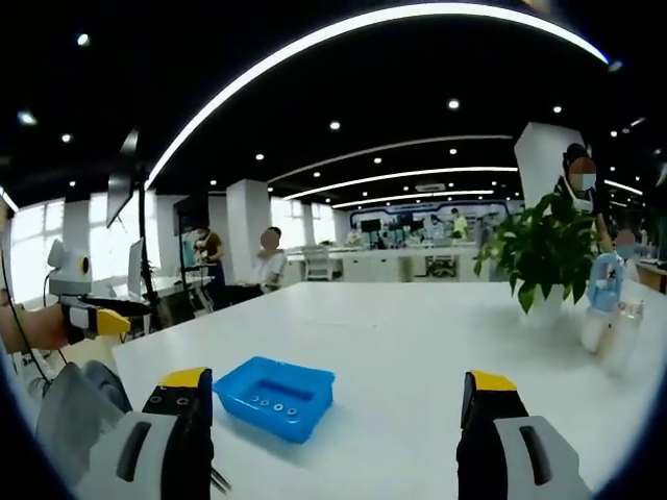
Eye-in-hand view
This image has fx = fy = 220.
Please verify whether the lens is less than 12 meters from the point at (437, 188). (Y/N)
Answer: Y
Depth estimate for the point at (384, 234), please.
Answer: About 5.36 meters.
Which is more close to camera, the point at (157, 256) or the point at (177, 382)?
Answer: It's the point at (177, 382).
Need depth of the point at (495, 291) from the camera.
Answer: The depth is 0.75 meters.
Tell me the distance from the camera to the point at (482, 305).
Answer: It's about 0.63 meters away.
